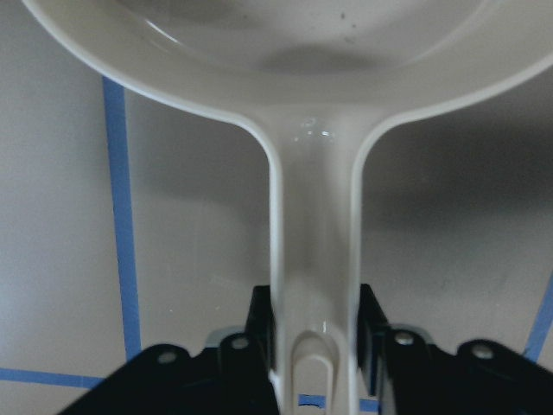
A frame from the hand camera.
From where this photo was taken, how far away is the spot at pixel (532, 186)? Report lengths in inches.
=> The camera is separated from the spot at pixel (532, 186) by 7.9 inches.
is the spot at pixel (454, 309) nearer to camera compared to the spot at pixel (397, 153)
Yes or no?
=> no
Taking depth into account, what's the distance between the spot at pixel (454, 309) and the spot at pixel (221, 112)? Report lengths in inches.
=> The real-world distance between the spot at pixel (454, 309) and the spot at pixel (221, 112) is approximately 6.7 inches.
Pick the farther one: the spot at pixel (221, 112) or the spot at pixel (321, 36).
=> When the spot at pixel (221, 112) and the spot at pixel (321, 36) are compared by camera distance, the farther is the spot at pixel (321, 36).
what's the real distance the spot at pixel (277, 395) to the spot at pixel (321, 36)
Report lengths in inches.
=> The real-world distance between the spot at pixel (277, 395) and the spot at pixel (321, 36) is approximately 5.7 inches.
How far is the spot at pixel (286, 285) located from the spot at pixel (532, 186)? Report lengths in inches.
=> The actual distance between the spot at pixel (286, 285) and the spot at pixel (532, 186) is close to 5.5 inches.
Please tell me the depth of the spot at pixel (277, 395) as seen from the camera. Report lengths in inches.
=> The spot at pixel (277, 395) has a depth from the camera of 5.6 inches.
Camera-to-spot at pixel (286, 285) range? Report lengths in inches.
=> The depth of the spot at pixel (286, 285) is 5.9 inches.
